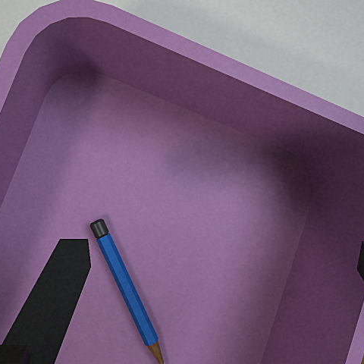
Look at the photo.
> Let me check the distance from pixel (116,327) to pixel (269,346). (Unit: millimeters) No need to be exact.
The Euclidean distance from pixel (116,327) to pixel (269,346) measures 86 millimetres.
> What distance separates the pencil at (127,287) from the camera? (Unit: millimeters) No need to be exact.
The pencil at (127,287) lies at roughly 218 millimetres from the camera.
> I want to know how far the bin at (177,194) is from the camera. (Unit: millimeters) No need to be exact.
Relative to the camera, the bin at (177,194) sits at a depth of 233 millimetres.
> Along the viewing direction, how far away is pixel (233,21)? (Unit: millimeters) No need to be exact.
From the viewpoint of this photo, pixel (233,21) is 247 millimetres away.
